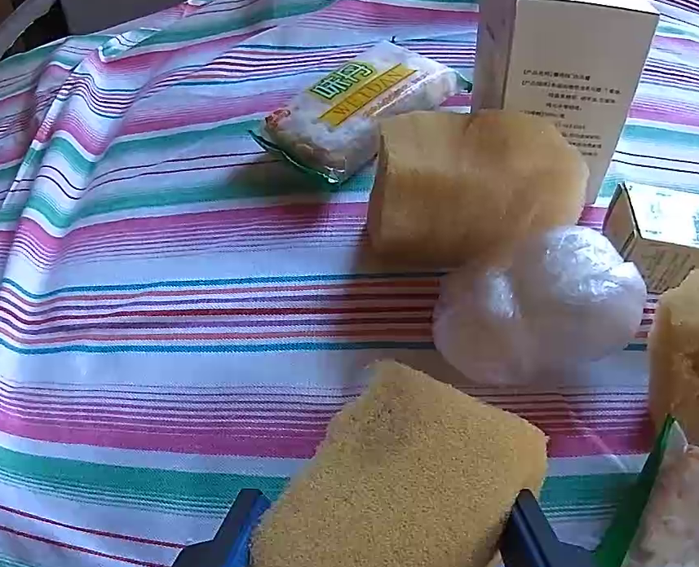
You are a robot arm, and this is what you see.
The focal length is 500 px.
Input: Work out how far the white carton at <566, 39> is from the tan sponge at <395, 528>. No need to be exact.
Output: 15 centimeters
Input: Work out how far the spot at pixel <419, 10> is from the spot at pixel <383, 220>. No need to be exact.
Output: 22 centimeters
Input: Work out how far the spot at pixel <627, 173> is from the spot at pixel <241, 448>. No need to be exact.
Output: 21 centimeters
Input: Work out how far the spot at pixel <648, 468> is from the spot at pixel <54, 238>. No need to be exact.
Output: 28 centimeters
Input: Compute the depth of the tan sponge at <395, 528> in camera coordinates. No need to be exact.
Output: Estimated at 10 centimeters.
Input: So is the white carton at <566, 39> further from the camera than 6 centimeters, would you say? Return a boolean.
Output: True
